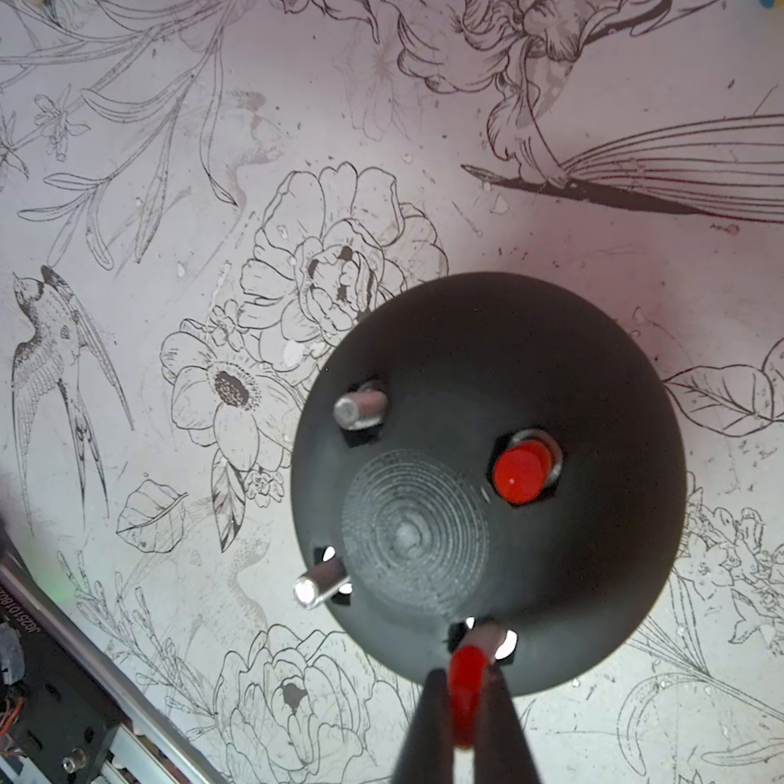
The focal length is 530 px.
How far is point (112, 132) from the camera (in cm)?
28.3
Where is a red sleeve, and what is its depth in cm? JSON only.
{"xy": [465, 691], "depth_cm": 9.3}
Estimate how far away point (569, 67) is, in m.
0.208
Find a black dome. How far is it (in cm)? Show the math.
Location: (576, 348)
Endpoints: (291, 458), (686, 504)
Size in pixels = sqrt((686 - 291)^2 + (504 - 458)^2) = 398 px
Actual size ≈ 10.1 cm
Distance from the camera = focal length * actual size / size in pixels = 530 * 10.1 / 398 = 13.4 cm
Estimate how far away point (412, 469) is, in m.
0.114
